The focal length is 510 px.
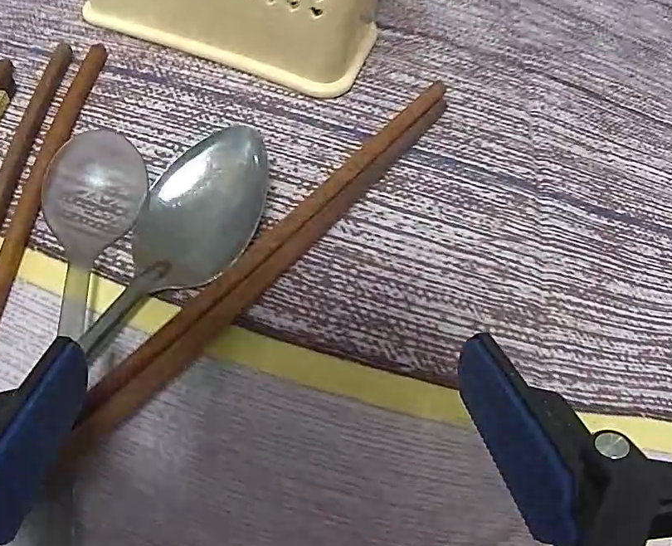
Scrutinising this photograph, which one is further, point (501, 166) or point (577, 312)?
point (501, 166)

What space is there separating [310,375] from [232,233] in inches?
1.86

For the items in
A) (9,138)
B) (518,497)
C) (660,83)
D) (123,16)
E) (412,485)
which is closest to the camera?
(518,497)

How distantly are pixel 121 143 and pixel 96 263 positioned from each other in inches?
1.56

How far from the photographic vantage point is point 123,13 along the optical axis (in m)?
0.189

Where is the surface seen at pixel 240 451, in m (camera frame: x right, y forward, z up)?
(-0.024, 0.129, -0.048)

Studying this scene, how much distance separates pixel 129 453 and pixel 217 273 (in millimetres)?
58

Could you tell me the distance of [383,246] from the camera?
6.55 inches

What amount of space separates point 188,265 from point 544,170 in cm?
14.4

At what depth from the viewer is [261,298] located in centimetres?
15.1

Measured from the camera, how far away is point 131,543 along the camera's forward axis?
11.1 centimetres

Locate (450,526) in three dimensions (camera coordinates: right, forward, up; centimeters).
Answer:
(3.3, 12.7, -7.1)

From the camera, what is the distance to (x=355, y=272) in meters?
0.160

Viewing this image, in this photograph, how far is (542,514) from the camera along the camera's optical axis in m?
0.078

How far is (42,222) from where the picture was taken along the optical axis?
0.147m

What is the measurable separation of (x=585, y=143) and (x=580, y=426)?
0.167m

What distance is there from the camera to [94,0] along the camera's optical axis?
187mm

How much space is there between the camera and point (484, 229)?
0.176 meters

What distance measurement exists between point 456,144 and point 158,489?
0.160 m

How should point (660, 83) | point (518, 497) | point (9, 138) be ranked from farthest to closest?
point (660, 83) > point (9, 138) > point (518, 497)

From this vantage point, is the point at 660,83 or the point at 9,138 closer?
the point at 9,138

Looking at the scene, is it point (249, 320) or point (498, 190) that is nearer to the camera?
point (249, 320)

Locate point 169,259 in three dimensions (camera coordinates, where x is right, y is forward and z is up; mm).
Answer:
(-48, 144, 3)
